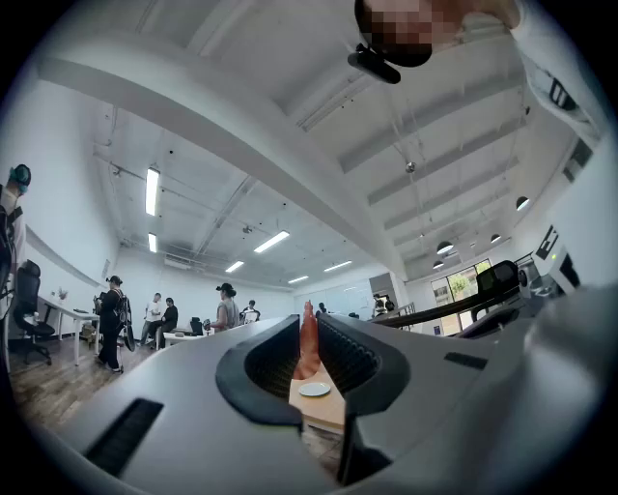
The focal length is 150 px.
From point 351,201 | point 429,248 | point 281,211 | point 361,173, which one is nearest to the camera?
point 351,201

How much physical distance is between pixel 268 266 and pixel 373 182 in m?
5.77

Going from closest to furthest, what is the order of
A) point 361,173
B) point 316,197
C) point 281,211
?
point 316,197, point 361,173, point 281,211

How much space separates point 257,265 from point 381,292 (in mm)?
5662

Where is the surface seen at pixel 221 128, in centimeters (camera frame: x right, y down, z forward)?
(-57.0, -76.2, 71.3)

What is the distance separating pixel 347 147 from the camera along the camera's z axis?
2.41 m

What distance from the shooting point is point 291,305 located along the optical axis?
6.96 m

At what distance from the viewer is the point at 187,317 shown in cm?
404.6

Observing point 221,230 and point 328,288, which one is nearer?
point 221,230

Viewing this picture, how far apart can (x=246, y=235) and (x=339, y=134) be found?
386.1cm

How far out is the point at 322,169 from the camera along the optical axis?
184.1 centimetres

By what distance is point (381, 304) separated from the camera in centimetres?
477.4

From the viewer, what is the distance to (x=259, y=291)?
21.136 feet

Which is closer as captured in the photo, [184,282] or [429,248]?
[184,282]

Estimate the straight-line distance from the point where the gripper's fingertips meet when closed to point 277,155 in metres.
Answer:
1.32

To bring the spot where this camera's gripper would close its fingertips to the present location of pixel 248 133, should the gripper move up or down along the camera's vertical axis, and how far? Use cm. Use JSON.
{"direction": "up", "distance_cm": 89.6}

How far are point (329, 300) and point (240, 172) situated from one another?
5746 mm

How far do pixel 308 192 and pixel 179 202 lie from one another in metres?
3.39

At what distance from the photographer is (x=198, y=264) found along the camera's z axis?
187.83 inches

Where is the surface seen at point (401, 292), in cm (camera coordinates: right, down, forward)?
(373.3, 192.5, 522.3)

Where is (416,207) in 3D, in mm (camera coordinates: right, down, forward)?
(3555, -1254, 4131)

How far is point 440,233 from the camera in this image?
526.9 centimetres

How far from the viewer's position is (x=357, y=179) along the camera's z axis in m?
3.16

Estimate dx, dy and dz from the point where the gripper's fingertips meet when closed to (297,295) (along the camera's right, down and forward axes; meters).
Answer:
(-0.559, 2.375, 6.723)

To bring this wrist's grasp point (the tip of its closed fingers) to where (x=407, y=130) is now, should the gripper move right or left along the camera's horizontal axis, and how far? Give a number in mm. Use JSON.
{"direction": "right", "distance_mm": 1720}

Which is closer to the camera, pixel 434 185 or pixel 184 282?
pixel 434 185

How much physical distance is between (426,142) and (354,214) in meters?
2.43
